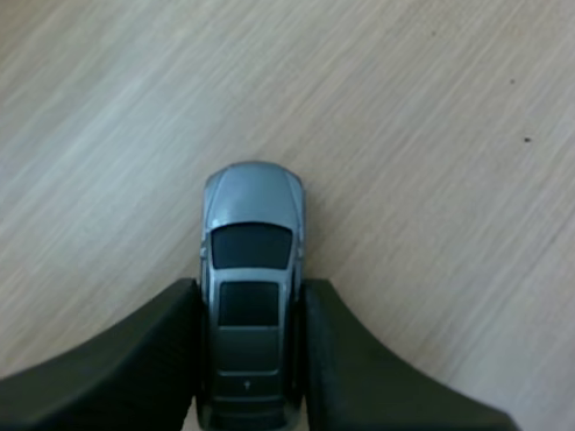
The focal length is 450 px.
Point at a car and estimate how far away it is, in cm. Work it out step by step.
Position in the image: (253, 235)
Edges: (203, 298), (299, 301)
Apparent size = √((299 − 203)² + (301 − 298)²) = 96 px
Actual size ≈ 2.2 cm
Depth = focal length × actual size / apparent size = 450 × 2.2 / 96 = 10.3 cm
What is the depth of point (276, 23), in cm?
12.0
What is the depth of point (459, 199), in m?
0.114
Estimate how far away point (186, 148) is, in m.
0.118
